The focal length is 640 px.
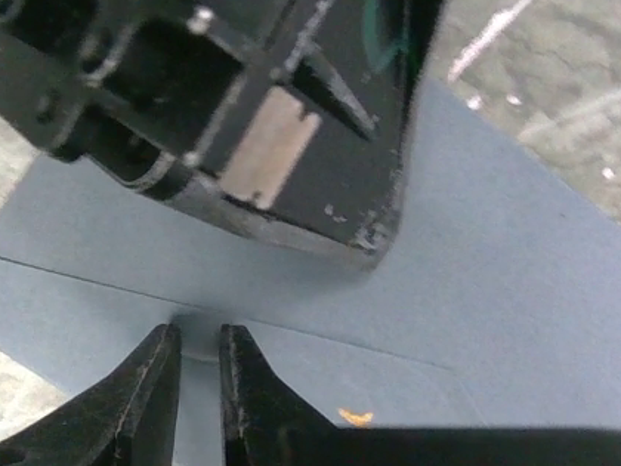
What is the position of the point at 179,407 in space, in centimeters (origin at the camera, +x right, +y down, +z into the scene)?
(-3.2, 4.3, 15.3)

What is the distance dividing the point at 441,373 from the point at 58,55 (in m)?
0.12

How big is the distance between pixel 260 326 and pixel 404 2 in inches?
3.11

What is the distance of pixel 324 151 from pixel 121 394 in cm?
5.1

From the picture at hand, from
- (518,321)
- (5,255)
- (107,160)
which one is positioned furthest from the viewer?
(518,321)

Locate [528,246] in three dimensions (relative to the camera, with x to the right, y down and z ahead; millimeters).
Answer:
(51, 3, 160)

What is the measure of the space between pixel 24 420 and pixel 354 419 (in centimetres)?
8.1

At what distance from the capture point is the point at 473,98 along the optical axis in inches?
6.05

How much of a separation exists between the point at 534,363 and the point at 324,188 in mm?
83

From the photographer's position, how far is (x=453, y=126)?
0.502ft

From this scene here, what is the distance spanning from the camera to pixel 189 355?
0.496 ft

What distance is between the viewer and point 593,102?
6.22 inches

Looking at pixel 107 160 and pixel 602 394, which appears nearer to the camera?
pixel 107 160

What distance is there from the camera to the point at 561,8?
15.4cm

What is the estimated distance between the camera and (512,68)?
15.4 cm

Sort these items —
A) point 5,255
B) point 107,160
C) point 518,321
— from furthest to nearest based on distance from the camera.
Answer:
point 518,321 > point 5,255 > point 107,160

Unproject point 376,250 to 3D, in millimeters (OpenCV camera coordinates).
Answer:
(14, 4, 142)

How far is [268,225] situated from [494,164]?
8.1 centimetres

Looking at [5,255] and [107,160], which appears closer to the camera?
[107,160]

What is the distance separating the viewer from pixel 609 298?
6.50 inches

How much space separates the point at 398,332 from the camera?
0.16 metres

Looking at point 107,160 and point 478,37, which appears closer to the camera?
point 107,160

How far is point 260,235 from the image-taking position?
0.09 m
